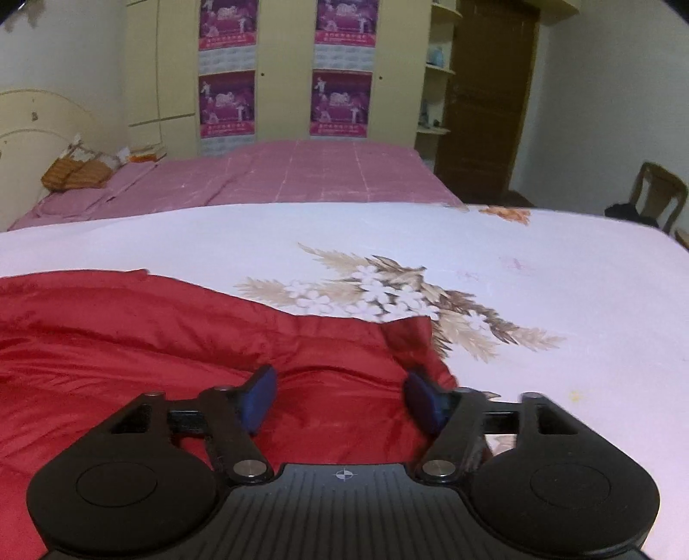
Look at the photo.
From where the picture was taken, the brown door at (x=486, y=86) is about 2.06 metres away.
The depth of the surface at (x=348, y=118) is 1.82 metres.
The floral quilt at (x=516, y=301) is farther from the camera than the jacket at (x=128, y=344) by 0.09 metres.
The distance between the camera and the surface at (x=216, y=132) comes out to 1.75 metres.
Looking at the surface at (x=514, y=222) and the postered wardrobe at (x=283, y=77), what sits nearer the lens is the surface at (x=514, y=222).
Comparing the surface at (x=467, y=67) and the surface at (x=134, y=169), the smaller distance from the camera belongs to the surface at (x=134, y=169).
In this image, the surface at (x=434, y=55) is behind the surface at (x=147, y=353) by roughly 1.71 metres.
